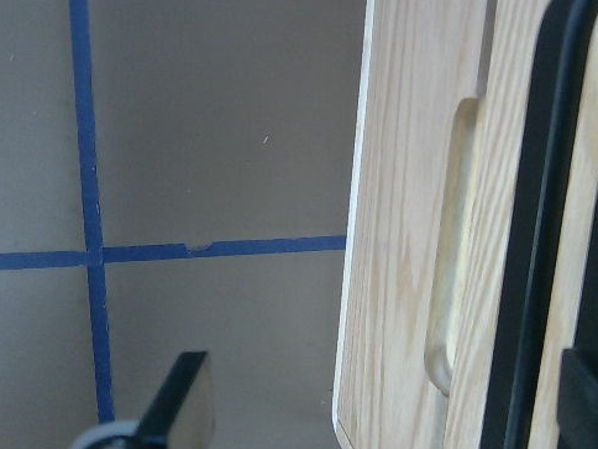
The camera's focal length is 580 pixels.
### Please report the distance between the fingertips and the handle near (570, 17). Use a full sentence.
Measured at the fingertips, my distance to the handle near (570, 17) is 3.9 in.

